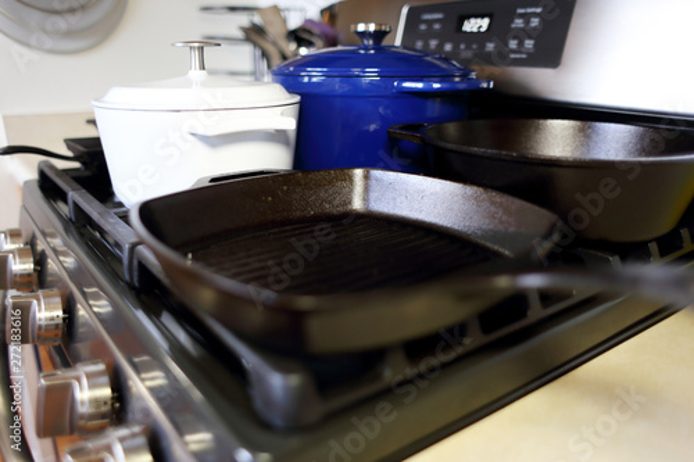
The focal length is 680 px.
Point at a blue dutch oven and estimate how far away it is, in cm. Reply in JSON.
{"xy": [372, 101], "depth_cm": 83.0}
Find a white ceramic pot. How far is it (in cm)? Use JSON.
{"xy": [192, 131], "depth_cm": 71.0}
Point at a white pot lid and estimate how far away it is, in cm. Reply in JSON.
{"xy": [197, 92], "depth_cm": 73.1}
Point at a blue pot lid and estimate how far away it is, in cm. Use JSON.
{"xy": [371, 60], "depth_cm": 83.1}
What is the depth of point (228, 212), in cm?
65.5
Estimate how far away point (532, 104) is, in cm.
93.8
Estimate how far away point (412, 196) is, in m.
0.68
